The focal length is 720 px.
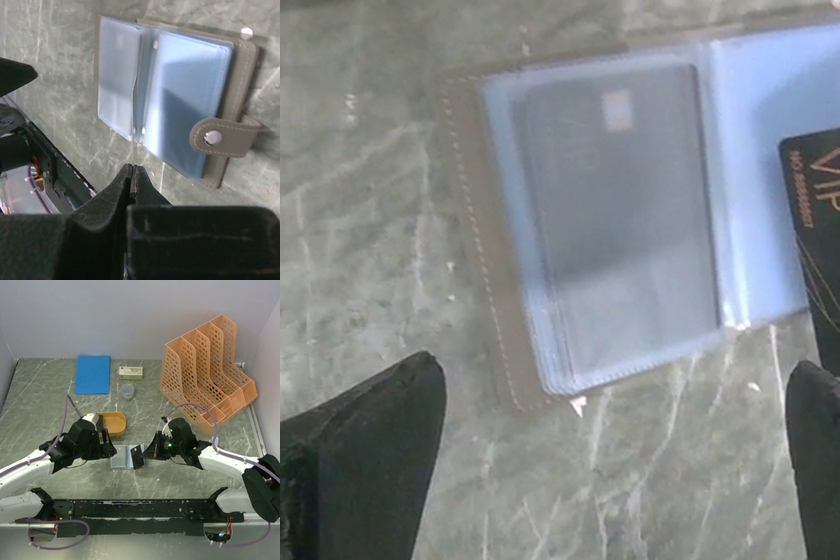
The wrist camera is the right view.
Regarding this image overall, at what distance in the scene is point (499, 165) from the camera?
208 millimetres

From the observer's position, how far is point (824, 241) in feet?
0.697

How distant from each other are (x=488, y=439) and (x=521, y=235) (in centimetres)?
6.5

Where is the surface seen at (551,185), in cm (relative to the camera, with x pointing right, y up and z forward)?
(-0.2, 2.8, 21.5)

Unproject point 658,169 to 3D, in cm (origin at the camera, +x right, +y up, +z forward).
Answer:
(3.2, 3.6, 22.8)

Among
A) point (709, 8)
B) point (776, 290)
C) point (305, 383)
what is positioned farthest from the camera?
point (776, 290)

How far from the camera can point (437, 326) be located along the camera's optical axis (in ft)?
0.696

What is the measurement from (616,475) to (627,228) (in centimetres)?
8.6

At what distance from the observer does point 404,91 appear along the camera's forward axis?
0.195m

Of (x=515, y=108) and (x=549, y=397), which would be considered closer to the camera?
(x=515, y=108)

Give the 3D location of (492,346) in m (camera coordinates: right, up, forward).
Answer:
(-0.020, -0.020, 0.220)

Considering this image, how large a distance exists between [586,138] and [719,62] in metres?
0.053

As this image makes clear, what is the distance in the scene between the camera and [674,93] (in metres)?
0.224

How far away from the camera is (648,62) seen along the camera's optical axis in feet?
0.717

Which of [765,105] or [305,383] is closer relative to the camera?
[305,383]

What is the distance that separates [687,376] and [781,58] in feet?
0.372

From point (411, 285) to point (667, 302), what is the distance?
0.084m

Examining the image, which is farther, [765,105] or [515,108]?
[765,105]

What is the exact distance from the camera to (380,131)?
0.640 ft

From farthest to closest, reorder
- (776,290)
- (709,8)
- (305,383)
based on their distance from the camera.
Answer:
(776,290) → (709,8) → (305,383)

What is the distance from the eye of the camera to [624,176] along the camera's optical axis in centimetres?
22.4

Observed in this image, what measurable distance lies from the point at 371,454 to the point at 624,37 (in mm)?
150

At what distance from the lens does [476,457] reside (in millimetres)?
226
